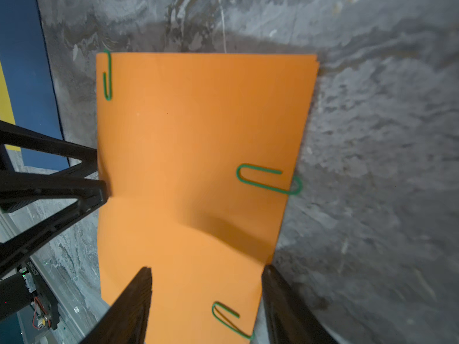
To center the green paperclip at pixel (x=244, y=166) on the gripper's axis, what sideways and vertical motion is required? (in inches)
right by 0.6 inches, up by 1.9 inches
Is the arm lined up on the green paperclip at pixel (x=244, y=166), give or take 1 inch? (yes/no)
no
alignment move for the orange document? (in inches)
left by 0.3 inches, up by 2.6 inches
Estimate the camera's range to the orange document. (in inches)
roughly 3.8 inches
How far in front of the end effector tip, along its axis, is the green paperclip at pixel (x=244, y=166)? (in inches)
roughly 0.6 inches
